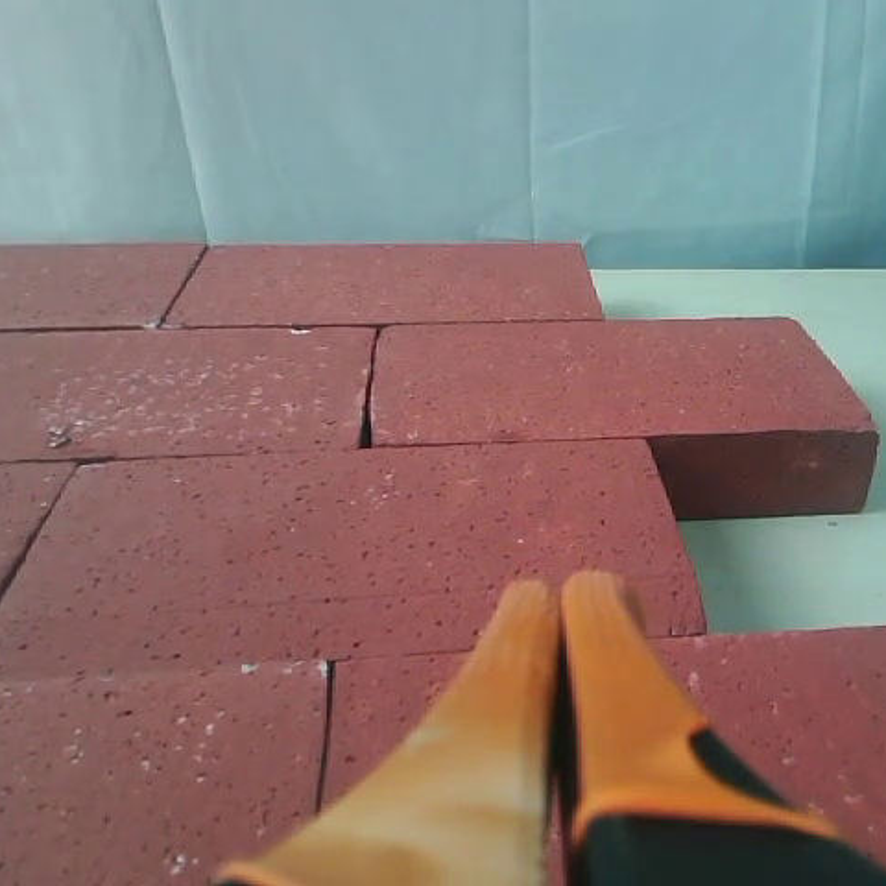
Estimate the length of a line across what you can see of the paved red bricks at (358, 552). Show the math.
Physical size ≈ 23.5 cm
Edges: (18, 573), (678, 533)
Size in pixels = √((678 − 18)² + (573 − 533)²) = 661 px
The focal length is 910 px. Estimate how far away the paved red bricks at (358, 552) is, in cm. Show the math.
Distance from the camera = focal length × physical size ÷ size in pixels = 910 × 23.5 ÷ 661 = 32.4 cm
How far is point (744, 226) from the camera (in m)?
0.719
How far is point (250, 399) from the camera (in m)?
0.422
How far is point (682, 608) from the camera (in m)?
0.316
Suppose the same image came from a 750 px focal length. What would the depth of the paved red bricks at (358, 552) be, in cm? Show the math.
Distance from the camera = focal length × physical size ÷ size in pixels = 750 × 23.5 ÷ 661 = 26.7 cm
